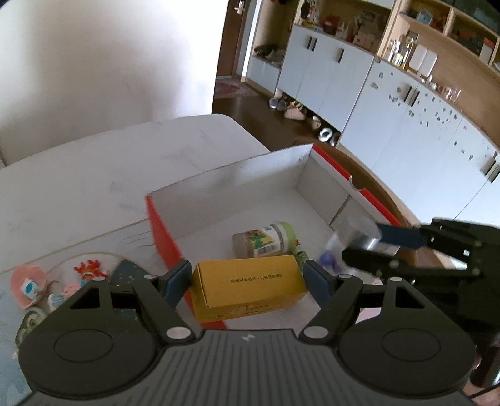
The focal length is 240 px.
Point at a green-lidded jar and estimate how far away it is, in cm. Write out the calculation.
Location: (275, 239)
Opposite edges: (233, 246), (295, 235)
Apparent size = sqrt((295 - 233)**2 + (246 - 235)**2) = 63 px
True size ~ 8.7 cm
Depth = focal length * true size / apparent size = 240 * 8.7 / 63 = 33.1 cm
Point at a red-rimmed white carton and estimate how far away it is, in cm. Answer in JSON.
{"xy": [297, 185], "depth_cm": 43.1}
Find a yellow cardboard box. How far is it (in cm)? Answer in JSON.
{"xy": [230, 288], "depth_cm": 12.1}
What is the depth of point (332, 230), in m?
0.39
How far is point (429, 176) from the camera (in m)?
1.33
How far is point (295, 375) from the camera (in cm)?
4.4
